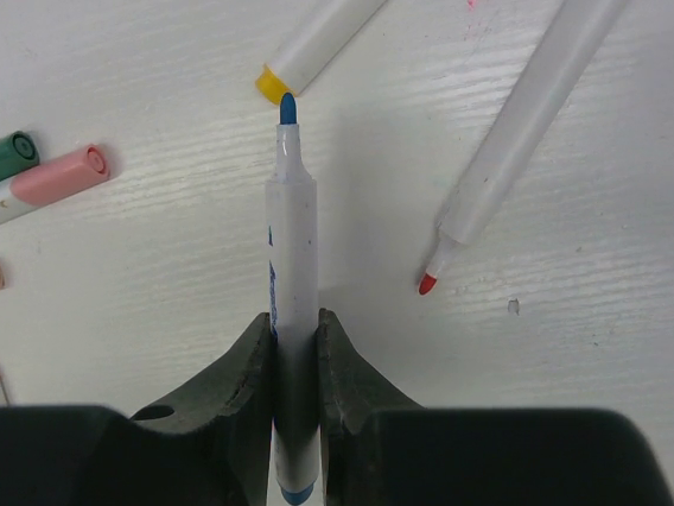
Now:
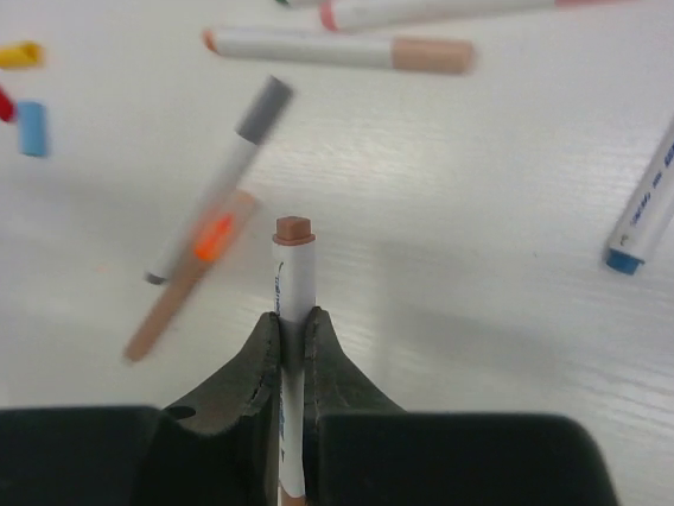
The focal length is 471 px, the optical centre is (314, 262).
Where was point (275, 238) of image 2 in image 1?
moved
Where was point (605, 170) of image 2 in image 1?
[161, 347]
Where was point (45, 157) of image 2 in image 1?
out of view
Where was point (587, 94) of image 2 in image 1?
[112, 281]
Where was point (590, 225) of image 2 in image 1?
hidden
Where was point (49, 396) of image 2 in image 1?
out of view
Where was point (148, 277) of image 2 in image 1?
out of view
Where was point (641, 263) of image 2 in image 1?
hidden
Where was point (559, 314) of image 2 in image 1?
hidden
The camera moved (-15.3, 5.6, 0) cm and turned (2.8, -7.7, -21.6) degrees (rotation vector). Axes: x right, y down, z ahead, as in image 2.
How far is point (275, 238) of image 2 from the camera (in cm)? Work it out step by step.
Match in image 1: it moved, so can't triangulate
Depth by eye ≈ 14.0 cm
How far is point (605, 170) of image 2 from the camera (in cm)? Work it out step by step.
Match in image 1: (161, 347)
Lens distortion: small
Without the rotation = (161, 347) rotated by (-2.8, 7.7, 21.6) degrees = (202, 318)
Parallax in x = 202 − 605 = -403 px
Pixels from centre = 202 − 314 = -112 px
Depth = (focal length × move right − pixels from centre × move ahead) ÷ parallax = (471 × (-15.3) − (-112) × 0) ÷ (-403) = (-7206.3 − 0) ÷ (-403) = -7206.3 ÷ (-403) = 17.9 cm
